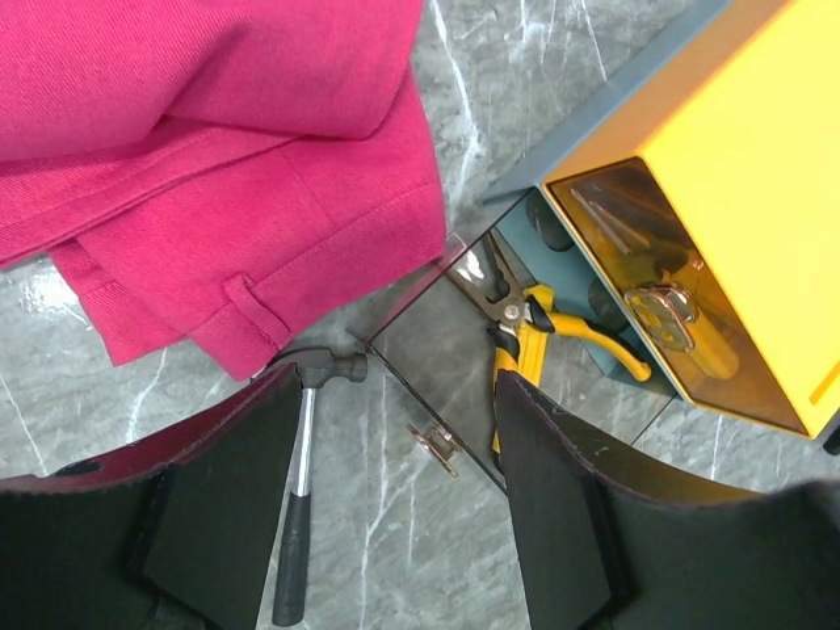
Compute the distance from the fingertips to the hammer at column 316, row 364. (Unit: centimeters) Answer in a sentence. The separation between the fingertips and the hammer at column 316, row 364 measures 14.8 centimetres.
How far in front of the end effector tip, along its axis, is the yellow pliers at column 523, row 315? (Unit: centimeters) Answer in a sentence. To be level with the yellow pliers at column 523, row 315, the gripper must still advance 12.3 centimetres.
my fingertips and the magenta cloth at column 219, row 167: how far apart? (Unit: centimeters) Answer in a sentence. The gap between the jaw tips and the magenta cloth at column 219, row 167 is about 17.5 centimetres.
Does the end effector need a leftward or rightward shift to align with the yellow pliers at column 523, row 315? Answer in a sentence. In the photo, the yellow pliers at column 523, row 315 are found to the right of the gripper.
